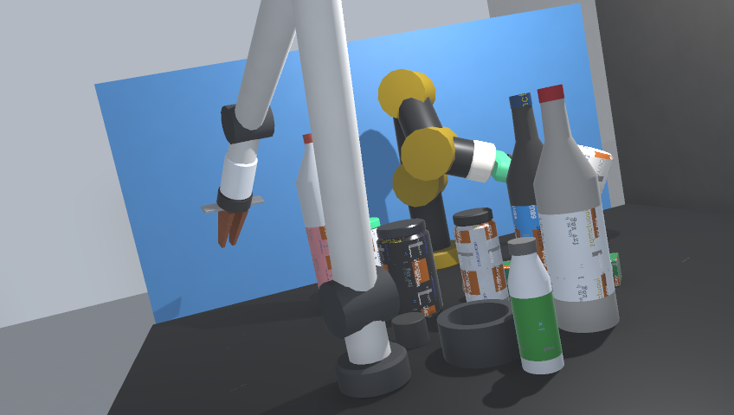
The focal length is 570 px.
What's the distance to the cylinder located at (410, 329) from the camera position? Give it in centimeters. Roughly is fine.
75 cm

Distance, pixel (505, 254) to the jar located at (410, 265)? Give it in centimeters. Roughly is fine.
37 cm

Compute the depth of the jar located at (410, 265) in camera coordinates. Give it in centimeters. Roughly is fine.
84 cm

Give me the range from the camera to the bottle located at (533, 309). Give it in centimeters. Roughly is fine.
60 cm

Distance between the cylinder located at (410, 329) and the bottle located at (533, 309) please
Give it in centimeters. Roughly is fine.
20 cm

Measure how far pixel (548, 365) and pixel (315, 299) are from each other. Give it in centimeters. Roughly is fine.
57 cm

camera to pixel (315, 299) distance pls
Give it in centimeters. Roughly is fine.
110 cm

